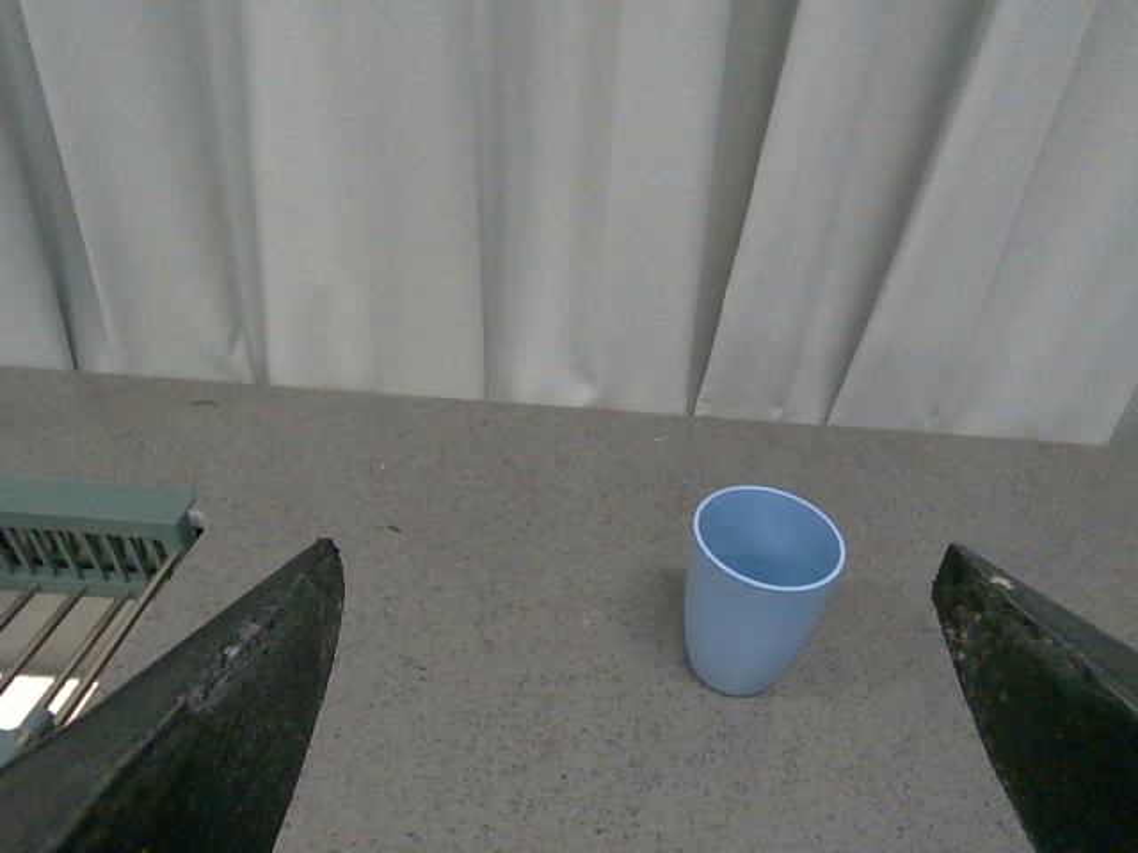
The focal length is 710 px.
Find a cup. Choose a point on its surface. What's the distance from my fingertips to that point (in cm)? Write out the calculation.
Where the fingertips would meet: pixel (639, 566), depth ≈ 10.2 cm
Cup: pixel (769, 551), depth ≈ 41.8 cm
Forward = object depth - fingertip depth = 41.8 - 10.2 = 31.6 cm
Right of the fingertips ≈ 10.8 cm
Down from the fingertips ≈ 4.9 cm
Straight-line distance = √(forward² + right² + down²) = √(31.6² + 10.8² + 4.9²) = 33.8 cm
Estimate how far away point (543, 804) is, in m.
0.349
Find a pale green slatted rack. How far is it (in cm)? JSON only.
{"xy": [77, 541], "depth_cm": 48.6}
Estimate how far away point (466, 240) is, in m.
0.582
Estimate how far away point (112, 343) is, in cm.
63.9
